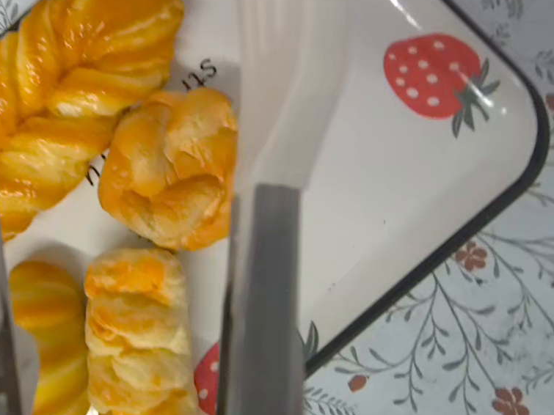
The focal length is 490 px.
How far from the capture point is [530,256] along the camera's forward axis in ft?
1.125

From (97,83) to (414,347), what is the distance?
9.08 inches

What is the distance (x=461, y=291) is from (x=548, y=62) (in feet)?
0.446

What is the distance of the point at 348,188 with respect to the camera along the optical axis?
1.060ft

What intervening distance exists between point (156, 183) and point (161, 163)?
11 millimetres

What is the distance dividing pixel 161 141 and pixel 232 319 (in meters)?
0.207

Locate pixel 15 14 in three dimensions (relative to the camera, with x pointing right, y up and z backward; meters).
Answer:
(-0.175, 0.122, -0.289)

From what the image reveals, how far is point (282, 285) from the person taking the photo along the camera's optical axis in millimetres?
68

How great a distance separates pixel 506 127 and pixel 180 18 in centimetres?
19.4

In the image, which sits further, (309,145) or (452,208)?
(452,208)

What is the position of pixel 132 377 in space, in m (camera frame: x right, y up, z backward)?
(-0.076, -0.082, -0.259)

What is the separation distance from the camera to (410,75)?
327 mm

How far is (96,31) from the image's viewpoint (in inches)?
10.33

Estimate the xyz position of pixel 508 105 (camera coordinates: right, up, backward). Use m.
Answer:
(0.124, 0.058, -0.328)

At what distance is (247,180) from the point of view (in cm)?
6.8

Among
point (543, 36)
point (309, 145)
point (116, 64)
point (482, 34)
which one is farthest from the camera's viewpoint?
point (543, 36)

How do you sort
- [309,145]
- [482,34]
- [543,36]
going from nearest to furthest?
[309,145] → [482,34] → [543,36]

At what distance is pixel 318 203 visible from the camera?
0.321 m

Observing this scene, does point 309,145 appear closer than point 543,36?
Yes

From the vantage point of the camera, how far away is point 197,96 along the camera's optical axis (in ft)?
0.888

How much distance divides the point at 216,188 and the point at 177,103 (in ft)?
0.161

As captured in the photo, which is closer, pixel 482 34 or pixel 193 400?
pixel 193 400

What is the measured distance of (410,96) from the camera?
1.073 feet
